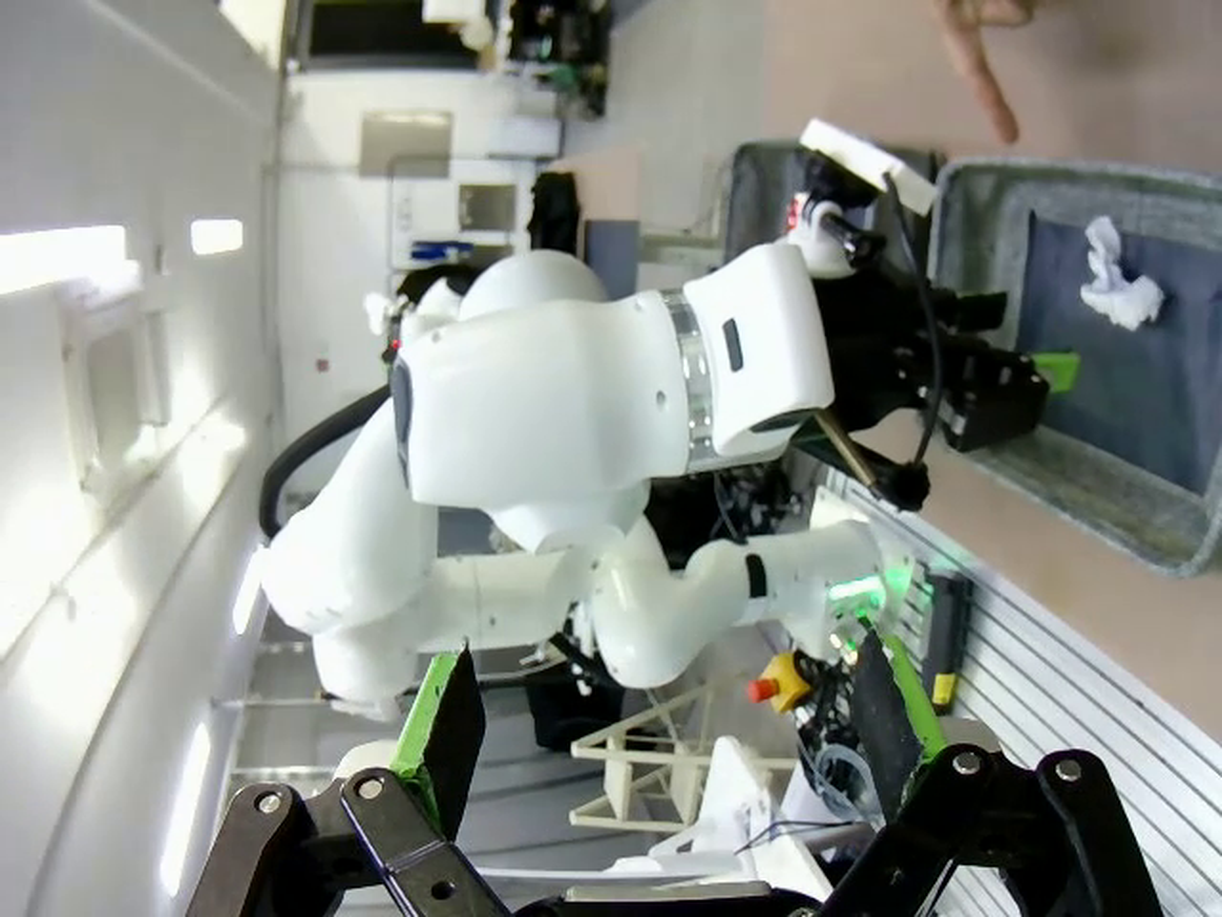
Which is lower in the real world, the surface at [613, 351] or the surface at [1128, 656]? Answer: surface at [1128, 656]
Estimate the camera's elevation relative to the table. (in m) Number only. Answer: 0.454
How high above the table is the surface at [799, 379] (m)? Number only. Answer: 0.321
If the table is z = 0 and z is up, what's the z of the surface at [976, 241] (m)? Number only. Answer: 0.037
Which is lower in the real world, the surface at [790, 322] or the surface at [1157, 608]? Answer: surface at [1157, 608]
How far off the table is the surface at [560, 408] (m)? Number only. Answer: 0.397
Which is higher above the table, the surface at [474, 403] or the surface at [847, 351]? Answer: surface at [474, 403]
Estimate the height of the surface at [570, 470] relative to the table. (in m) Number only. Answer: 0.392
